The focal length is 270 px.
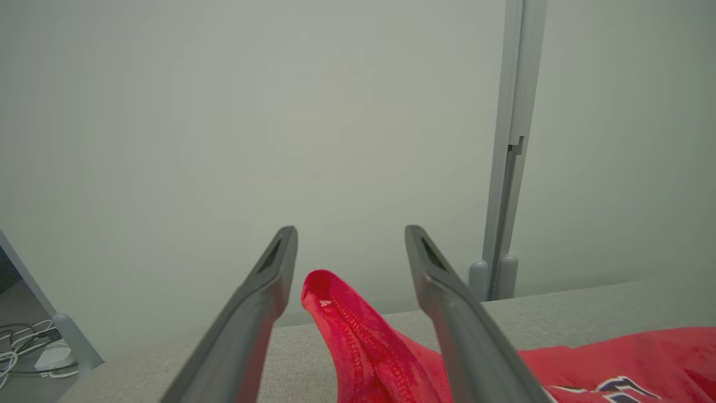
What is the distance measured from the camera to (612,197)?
55.8cm

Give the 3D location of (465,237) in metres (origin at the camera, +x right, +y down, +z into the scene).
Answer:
(0.226, 0.047, 0.574)

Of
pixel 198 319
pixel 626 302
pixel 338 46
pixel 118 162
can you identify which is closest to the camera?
pixel 626 302

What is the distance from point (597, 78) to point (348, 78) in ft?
1.435

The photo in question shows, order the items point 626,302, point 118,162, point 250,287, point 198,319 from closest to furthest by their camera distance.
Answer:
point 250,287 < point 626,302 < point 118,162 < point 198,319

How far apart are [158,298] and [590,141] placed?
943 millimetres

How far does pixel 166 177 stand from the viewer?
0.477 m

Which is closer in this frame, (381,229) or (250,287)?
(250,287)

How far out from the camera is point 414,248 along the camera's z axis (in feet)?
0.301

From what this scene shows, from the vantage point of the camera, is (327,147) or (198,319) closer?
(327,147)

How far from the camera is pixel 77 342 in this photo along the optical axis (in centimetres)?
62.0

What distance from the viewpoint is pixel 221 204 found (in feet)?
1.661

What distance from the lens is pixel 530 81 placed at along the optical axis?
1.506 ft

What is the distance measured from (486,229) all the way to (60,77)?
0.790 meters

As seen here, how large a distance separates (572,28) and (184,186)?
2.328 feet

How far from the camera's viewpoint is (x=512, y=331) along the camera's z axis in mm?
292

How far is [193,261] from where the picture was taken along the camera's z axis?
1.811 ft

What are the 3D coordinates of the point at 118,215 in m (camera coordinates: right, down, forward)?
(-0.449, 0.000, 0.499)

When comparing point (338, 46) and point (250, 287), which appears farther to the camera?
point (338, 46)

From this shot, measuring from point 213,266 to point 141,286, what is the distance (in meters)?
0.171

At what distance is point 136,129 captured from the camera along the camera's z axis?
0.437m

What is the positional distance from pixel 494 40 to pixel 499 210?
309 millimetres

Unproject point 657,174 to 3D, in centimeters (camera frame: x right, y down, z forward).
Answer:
(62.9, -8.6, 53.8)
